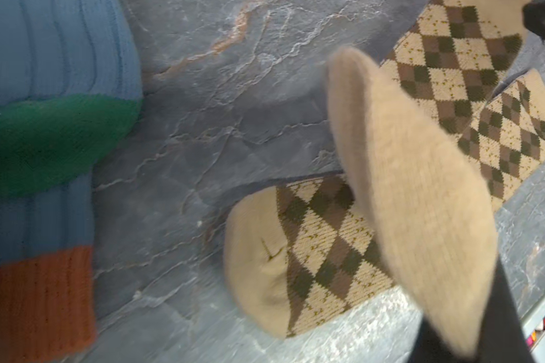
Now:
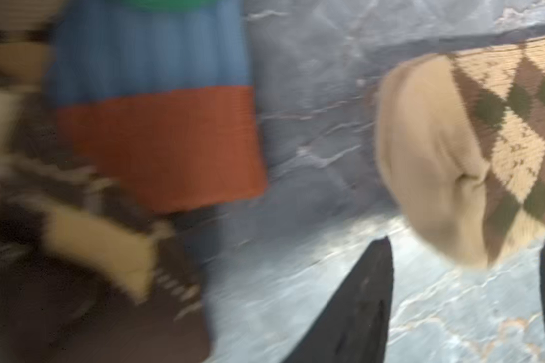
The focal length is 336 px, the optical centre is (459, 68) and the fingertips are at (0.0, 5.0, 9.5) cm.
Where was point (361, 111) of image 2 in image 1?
[199, 247]
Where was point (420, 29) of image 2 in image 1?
[252, 174]
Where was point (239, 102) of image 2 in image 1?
[79, 261]
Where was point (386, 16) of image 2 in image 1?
[224, 169]
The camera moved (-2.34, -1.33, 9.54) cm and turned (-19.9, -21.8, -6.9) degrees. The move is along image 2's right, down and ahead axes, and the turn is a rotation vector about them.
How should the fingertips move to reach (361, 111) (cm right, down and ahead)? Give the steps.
In image 1: (199, 247)
Lens distortion: small, but non-square pixels can throw off triangulation
Depth ≈ 13.8 cm
Right of the camera ≈ -4.0 cm
Down from the camera ≈ 1.6 cm
Offset = (right, down, depth) − fingertips = (-4.0, 1.6, 13.8) − (0.0, 5.0, 9.5) = (-4.0, -3.4, 4.3) cm
If I closed now, would that point be between the fingertips? no
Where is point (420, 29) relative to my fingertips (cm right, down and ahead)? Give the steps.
In image 1: (252, 174)
Lens distortion: small
Corrected for the turn = (252, 174) rotated by (19.9, 21.8, 6.9) degrees = (402, 33)
Parallax in x = 402 − 420 = -18 px
Pixels from centre = 402 − 459 = -57 px
Depth = (focal length × move right − pixels from centre × move ahead) / parallax = (336 × (-2.34) − (-57) × 9.54) / (-18) = (-786.24 − (-543.78)) / (-18) = -242.46 / (-18) = 13.5 cm
Right of the camera = (x − centre x) × depth / focal length = (420 − 459) × 13.5 / 336 = -1.6 cm
Down from the camera = (y − centre y) × depth / focal length = (29 − 68) × 13.5 / 336 = -1.6 cm
Offset = (right, down, depth) − fingertips = (-1.6, -1.6, 13.5) − (0.0, 5.0, 9.5) = (-1.6, -6.6, 4.0) cm
If I closed now, would that point be between the fingertips? no
